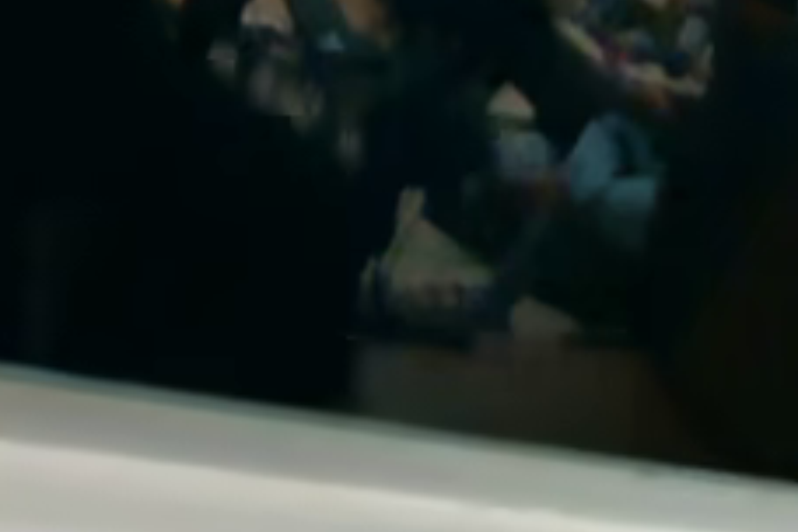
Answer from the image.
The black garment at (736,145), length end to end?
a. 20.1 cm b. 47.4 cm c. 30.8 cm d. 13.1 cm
d
